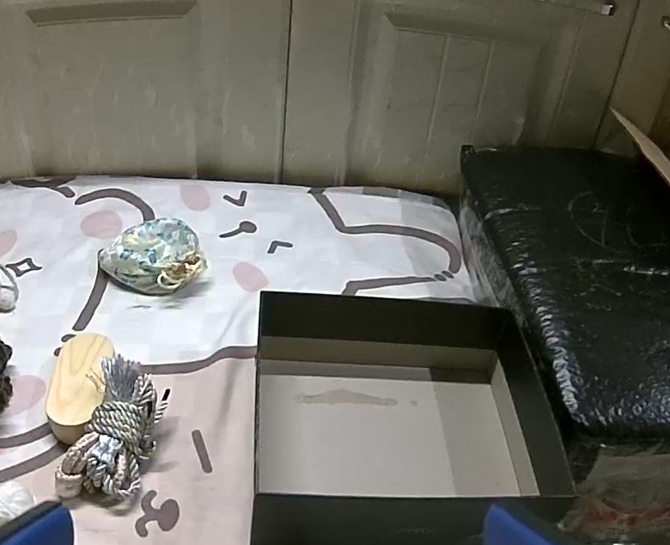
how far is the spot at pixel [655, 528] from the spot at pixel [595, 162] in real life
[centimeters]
About 38.2 cm.
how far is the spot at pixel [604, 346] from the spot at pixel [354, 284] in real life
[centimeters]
About 23.5 cm.
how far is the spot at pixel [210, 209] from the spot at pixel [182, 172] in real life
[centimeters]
About 7.1 cm.
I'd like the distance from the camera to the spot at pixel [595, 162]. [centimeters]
Roughly 65.3 cm from the viewpoint.
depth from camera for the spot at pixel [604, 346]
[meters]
Roughly 0.456 m.
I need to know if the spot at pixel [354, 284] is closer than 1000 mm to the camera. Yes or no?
Yes
